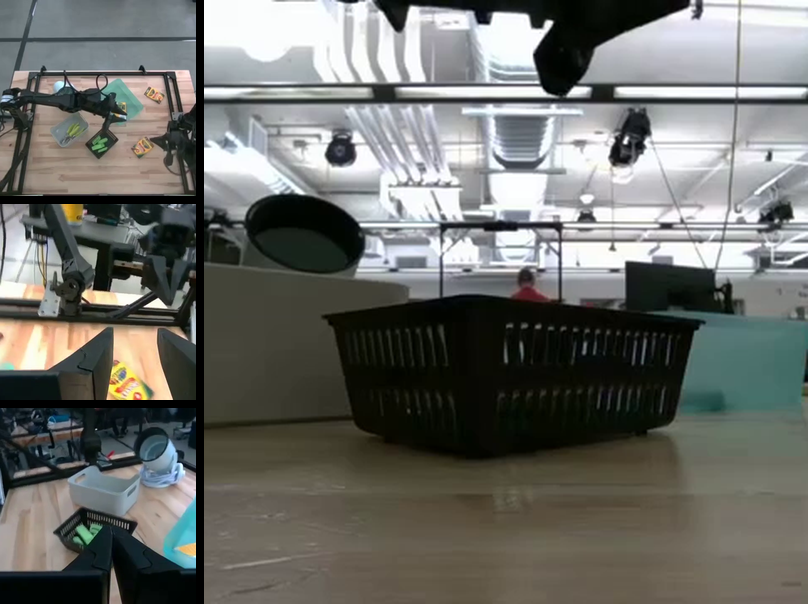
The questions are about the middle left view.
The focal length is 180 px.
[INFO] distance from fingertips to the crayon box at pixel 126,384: 0.314 metres
